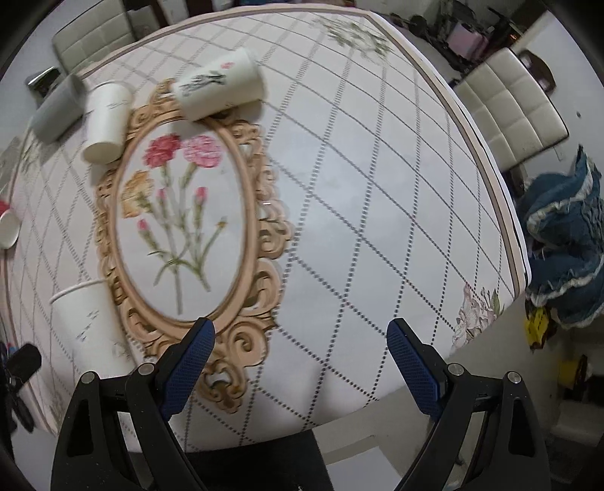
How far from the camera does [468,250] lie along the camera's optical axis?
23.7 cm

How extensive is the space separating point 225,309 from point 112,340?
0.141 meters

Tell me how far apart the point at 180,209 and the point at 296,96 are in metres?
0.189

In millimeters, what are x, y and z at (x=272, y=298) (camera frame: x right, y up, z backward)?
(-24, -37, -203)

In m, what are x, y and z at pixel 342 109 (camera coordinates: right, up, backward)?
(0.052, 0.179, -0.240)

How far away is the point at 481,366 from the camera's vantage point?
59.5 centimetres

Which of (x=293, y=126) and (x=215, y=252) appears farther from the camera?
(x=293, y=126)

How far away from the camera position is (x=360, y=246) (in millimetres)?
219

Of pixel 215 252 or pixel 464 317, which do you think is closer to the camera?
pixel 215 252

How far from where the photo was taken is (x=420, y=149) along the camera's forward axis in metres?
0.247

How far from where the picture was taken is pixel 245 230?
0.682 feet

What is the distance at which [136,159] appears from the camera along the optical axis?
0.202 m

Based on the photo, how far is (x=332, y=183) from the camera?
0.735 ft

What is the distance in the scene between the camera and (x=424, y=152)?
0.247 m

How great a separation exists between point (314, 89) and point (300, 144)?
97 mm

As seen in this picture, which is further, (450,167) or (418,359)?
(450,167)

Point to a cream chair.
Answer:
(510,110)

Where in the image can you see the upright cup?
(91, 332)

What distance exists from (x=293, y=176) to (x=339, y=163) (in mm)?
52
